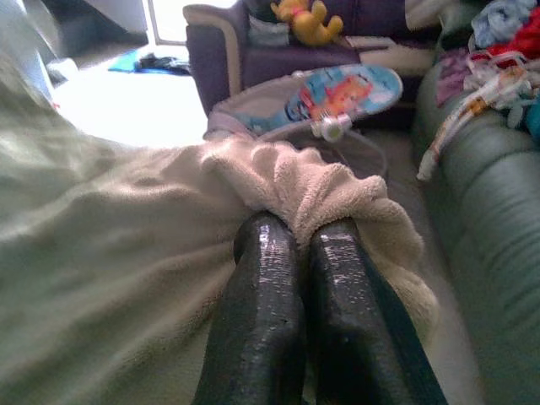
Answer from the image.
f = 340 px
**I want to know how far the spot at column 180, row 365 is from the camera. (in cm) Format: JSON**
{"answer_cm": 8.4}

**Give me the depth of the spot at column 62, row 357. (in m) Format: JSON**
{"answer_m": 0.093}

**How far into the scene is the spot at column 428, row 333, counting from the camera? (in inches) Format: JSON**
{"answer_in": 3.7}

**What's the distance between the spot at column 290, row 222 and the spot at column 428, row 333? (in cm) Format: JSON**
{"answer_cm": 5.1}

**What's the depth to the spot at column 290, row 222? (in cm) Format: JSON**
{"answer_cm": 8.5}

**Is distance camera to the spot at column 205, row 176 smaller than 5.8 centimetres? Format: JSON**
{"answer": false}

